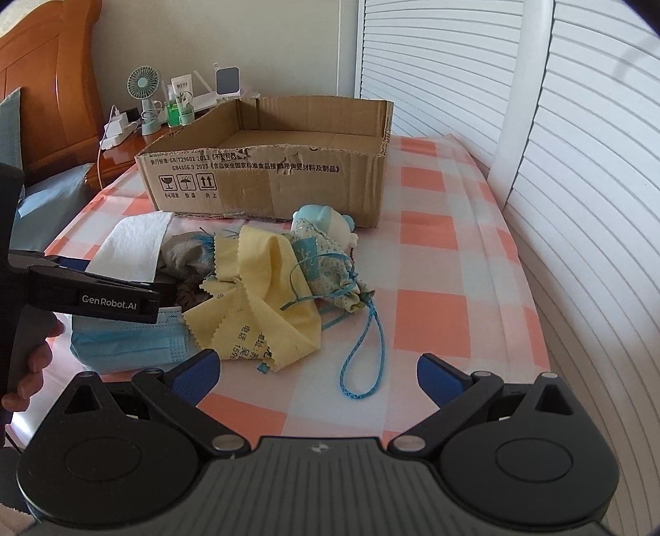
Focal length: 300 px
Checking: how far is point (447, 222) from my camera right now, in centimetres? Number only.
29.7
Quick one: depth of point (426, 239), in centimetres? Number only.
27.7
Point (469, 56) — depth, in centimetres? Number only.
38.0
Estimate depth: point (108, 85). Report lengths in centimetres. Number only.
70.4
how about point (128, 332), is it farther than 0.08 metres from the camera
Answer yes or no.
yes
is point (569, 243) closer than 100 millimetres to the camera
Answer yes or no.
no
